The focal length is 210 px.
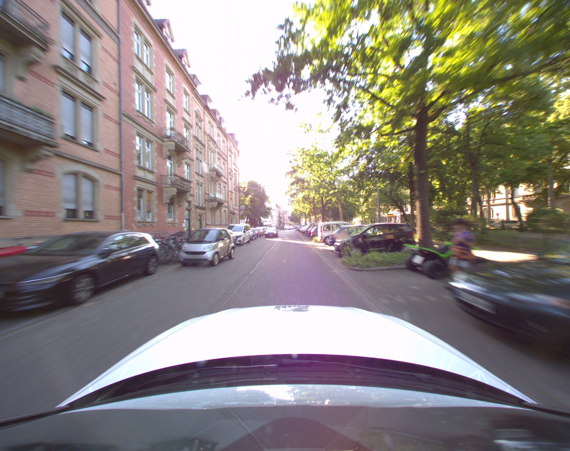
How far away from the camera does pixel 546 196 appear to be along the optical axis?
27.7 m

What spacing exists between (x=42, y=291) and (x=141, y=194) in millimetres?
12571

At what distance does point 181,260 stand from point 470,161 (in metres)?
17.6

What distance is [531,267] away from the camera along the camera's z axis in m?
2.82

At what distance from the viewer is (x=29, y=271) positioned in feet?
13.1

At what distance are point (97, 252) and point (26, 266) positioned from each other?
1189mm

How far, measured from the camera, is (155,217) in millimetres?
15876

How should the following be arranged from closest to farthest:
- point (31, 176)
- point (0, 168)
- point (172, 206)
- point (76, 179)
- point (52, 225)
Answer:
1. point (0, 168)
2. point (31, 176)
3. point (52, 225)
4. point (76, 179)
5. point (172, 206)

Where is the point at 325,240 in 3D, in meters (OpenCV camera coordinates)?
(2.99, 1.29, 17.42)

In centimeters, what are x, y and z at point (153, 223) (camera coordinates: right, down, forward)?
(-985, -6, 1550)

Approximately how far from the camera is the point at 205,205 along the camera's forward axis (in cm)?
2506

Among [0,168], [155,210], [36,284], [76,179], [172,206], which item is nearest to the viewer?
[36,284]

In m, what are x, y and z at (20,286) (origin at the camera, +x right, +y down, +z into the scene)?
(-4.71, 1.07, 3.74)

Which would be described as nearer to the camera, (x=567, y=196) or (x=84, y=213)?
(x=84, y=213)

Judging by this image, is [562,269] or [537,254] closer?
[562,269]

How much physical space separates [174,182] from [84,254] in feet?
43.5

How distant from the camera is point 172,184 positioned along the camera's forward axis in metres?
18.5

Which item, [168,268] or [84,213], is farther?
[84,213]

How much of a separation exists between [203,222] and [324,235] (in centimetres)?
1449

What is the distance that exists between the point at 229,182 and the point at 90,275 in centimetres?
3125

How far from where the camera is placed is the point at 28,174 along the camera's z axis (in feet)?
26.9

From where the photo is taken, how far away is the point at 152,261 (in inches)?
282

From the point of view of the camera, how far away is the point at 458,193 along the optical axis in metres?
23.6
